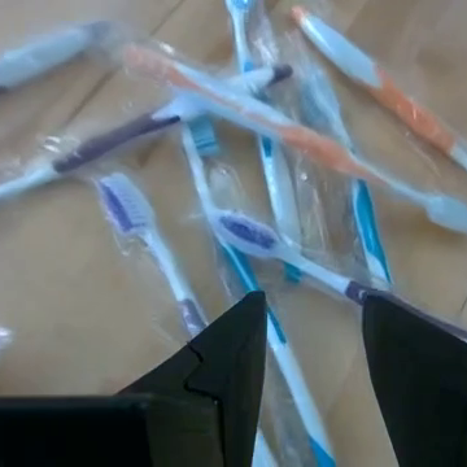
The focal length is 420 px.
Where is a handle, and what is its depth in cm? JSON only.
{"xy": [108, 142], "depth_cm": 19.8}
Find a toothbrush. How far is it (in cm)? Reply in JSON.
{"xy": [249, 112], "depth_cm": 19.5}
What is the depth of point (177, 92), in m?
0.20
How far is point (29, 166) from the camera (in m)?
0.19
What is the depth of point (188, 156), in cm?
20.1
